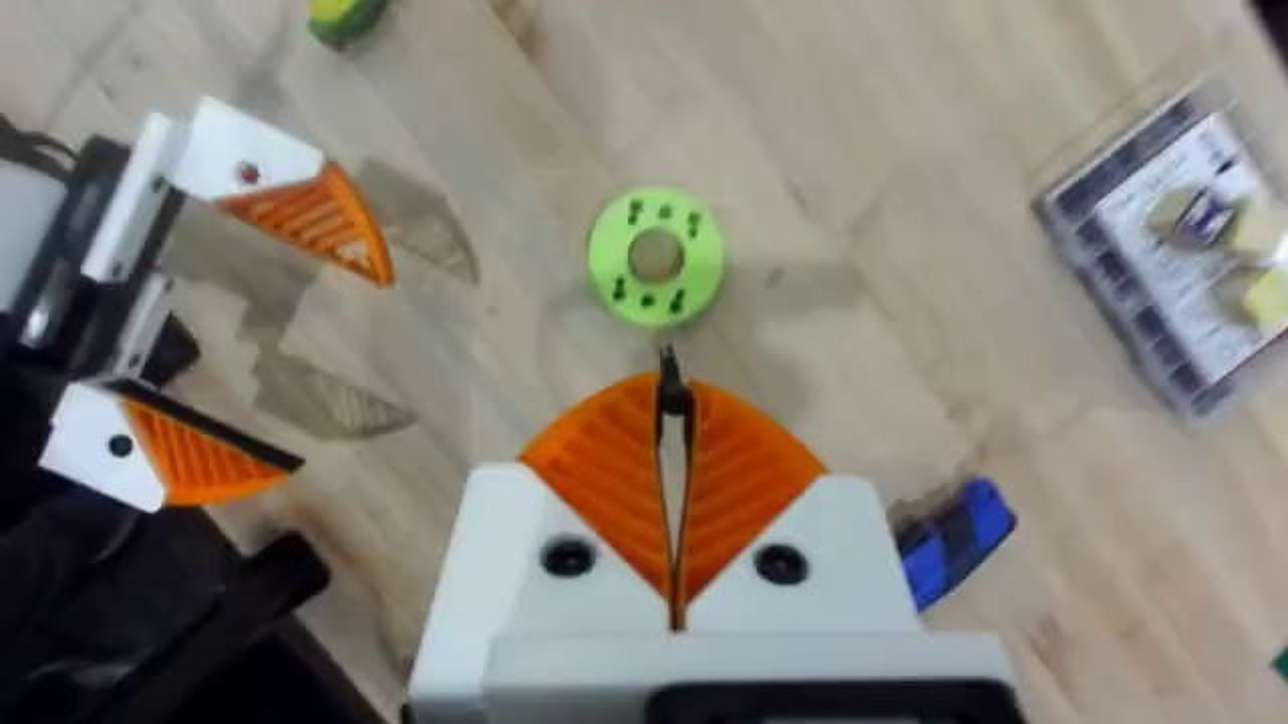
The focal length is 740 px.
Prompt: Width of the green holed disc at column 655, row 234 please. Answer in m. A rough figure will do.
Response: Approximately 0.09 m

Prompt: depth of the green holed disc at column 655, row 234
Answer in m. A rough figure will do.
Response: Approximately 0.49 m

